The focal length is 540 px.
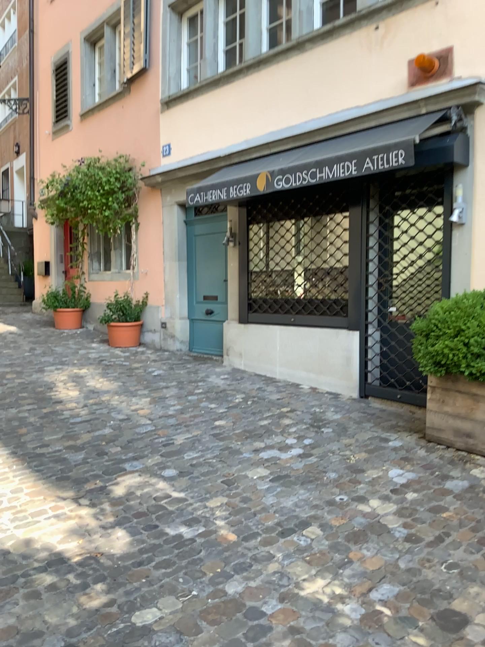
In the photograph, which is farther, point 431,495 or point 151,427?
point 151,427

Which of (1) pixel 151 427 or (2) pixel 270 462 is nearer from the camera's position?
(2) pixel 270 462

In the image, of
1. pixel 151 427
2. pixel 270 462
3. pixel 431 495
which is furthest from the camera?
pixel 151 427

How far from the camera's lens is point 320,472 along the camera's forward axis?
11.0 feet

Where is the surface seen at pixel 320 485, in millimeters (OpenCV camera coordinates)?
(457, 968, 3174)

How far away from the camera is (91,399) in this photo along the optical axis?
193 inches

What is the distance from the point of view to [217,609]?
6.68 ft

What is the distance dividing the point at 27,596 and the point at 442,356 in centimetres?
290

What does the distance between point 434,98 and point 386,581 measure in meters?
3.71

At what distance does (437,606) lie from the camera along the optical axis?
6.83ft

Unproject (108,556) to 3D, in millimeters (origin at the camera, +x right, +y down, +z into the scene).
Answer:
(-600, 1042, 2385)

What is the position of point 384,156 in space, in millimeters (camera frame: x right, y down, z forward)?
(1073, -1259, 4098)

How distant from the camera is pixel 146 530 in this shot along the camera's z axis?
260 cm

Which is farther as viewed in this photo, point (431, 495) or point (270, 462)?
point (270, 462)

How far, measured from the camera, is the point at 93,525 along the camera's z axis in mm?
2652

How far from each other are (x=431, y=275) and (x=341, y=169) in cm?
122

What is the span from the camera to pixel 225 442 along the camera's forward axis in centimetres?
388

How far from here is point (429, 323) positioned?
384 cm

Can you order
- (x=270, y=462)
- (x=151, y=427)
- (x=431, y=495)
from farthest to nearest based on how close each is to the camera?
(x=151, y=427) > (x=270, y=462) > (x=431, y=495)

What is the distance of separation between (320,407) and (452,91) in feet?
9.34

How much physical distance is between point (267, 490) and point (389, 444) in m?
1.21

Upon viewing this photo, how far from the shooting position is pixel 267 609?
2039 millimetres

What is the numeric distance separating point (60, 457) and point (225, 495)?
1235mm
